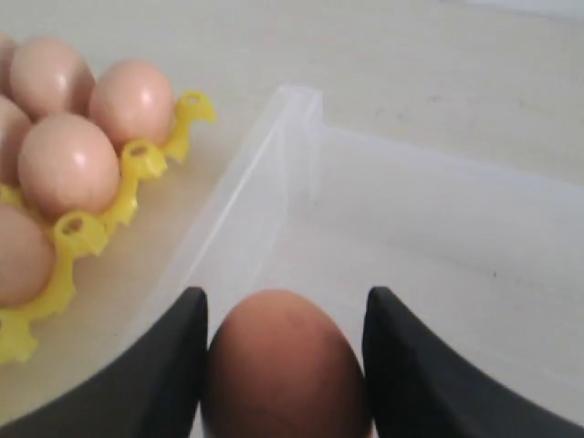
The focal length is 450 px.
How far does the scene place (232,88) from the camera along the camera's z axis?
1.049 feet

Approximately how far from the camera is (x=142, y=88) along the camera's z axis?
0.222 metres

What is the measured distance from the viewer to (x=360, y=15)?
0.366 metres

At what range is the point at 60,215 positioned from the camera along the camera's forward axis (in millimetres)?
202

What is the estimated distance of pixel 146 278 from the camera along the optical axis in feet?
0.751

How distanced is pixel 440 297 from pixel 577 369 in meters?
0.058

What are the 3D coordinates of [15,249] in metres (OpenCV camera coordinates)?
(-0.106, 0.019, 0.175)

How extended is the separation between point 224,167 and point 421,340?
0.203 m

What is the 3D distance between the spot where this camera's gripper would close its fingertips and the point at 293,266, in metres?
0.103

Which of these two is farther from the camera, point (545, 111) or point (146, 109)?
point (545, 111)

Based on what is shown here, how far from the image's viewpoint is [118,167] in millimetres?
215

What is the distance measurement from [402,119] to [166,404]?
244 mm

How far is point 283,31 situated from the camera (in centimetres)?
36.0

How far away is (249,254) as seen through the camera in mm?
231

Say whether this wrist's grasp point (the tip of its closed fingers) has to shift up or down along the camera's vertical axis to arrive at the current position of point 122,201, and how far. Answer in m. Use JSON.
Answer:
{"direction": "up", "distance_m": 0.031}

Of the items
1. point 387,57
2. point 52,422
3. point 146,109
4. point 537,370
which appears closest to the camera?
point 52,422

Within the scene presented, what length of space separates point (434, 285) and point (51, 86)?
0.704 ft

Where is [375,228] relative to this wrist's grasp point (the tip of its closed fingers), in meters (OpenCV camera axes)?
(0.045, -0.017, 0.114)

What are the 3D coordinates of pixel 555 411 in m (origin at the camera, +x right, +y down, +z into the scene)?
(0.101, 0.081, 0.174)

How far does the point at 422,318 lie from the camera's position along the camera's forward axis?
0.663 ft

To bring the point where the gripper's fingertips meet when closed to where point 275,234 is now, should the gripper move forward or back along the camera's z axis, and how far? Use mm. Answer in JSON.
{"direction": "forward", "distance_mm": 117}

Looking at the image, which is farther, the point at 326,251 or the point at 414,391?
the point at 326,251

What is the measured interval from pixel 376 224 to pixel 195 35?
9.08 inches

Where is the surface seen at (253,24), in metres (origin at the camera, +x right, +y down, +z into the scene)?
(-0.031, -0.144, 0.370)

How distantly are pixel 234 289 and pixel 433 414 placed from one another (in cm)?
15.6

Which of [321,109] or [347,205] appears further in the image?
[321,109]

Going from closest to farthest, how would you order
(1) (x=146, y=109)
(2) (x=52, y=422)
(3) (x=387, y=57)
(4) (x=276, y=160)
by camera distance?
1. (2) (x=52, y=422)
2. (1) (x=146, y=109)
3. (4) (x=276, y=160)
4. (3) (x=387, y=57)
